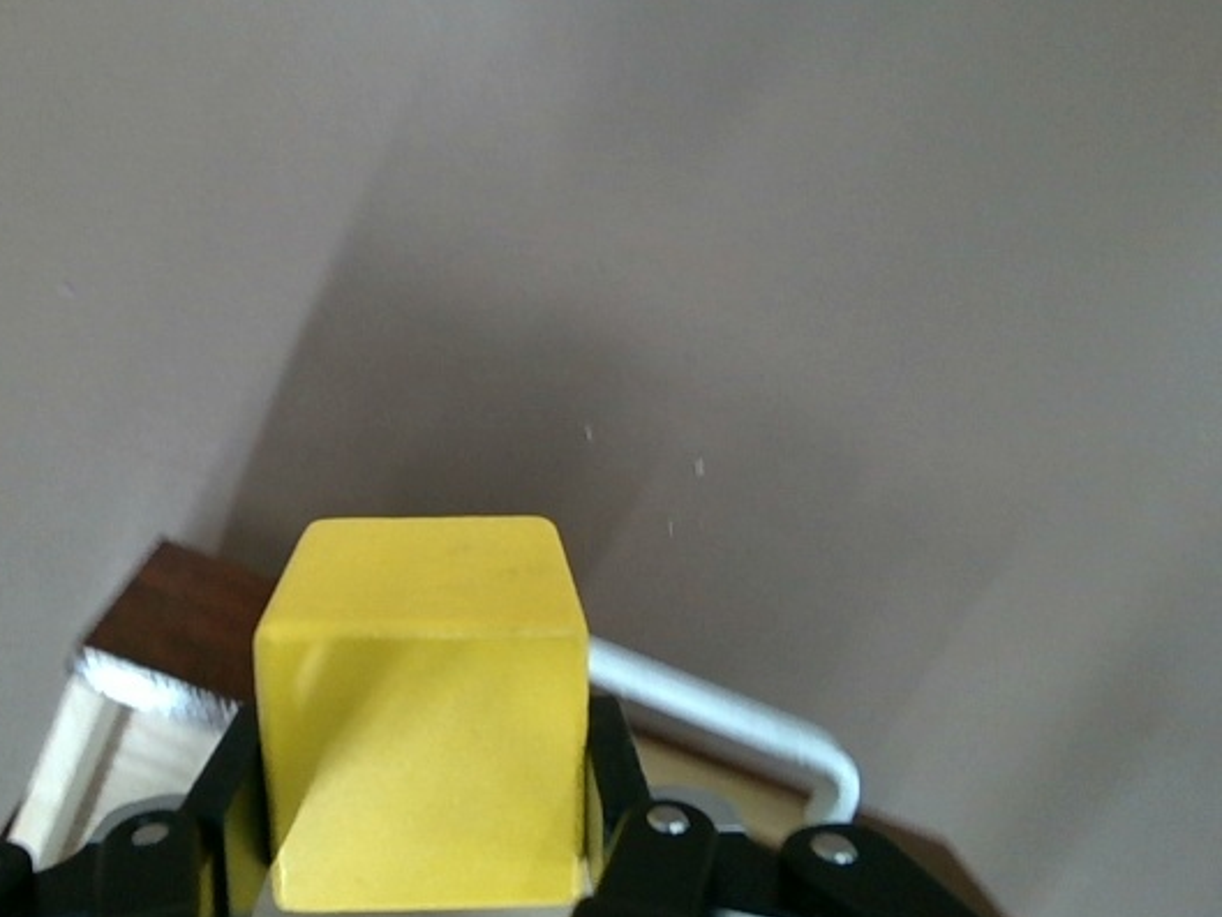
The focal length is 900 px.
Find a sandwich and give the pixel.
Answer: Sandwich not visible.
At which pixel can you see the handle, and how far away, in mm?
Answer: (x=728, y=714), 280 millimeters
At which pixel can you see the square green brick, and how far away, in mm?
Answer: No square green brick in view.
